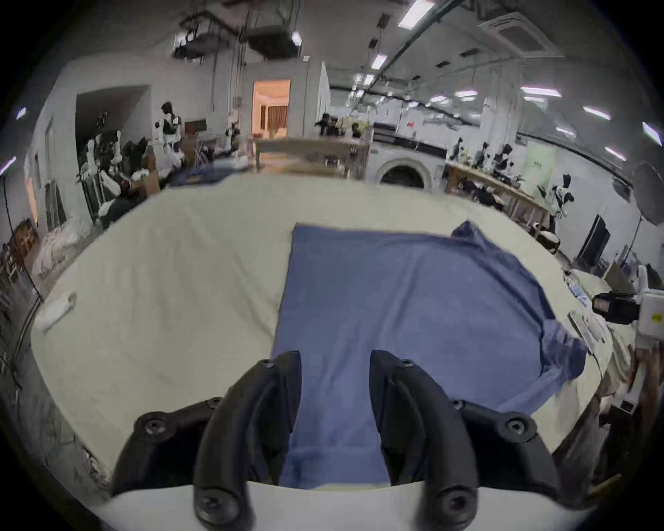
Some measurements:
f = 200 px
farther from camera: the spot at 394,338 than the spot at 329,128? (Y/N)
N
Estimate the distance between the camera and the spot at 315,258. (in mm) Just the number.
360
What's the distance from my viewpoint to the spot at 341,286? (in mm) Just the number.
314
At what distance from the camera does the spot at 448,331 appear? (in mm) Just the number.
257
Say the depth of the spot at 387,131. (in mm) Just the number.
1100
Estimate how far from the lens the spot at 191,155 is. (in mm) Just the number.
3083
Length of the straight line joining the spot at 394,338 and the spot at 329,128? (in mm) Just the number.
2750
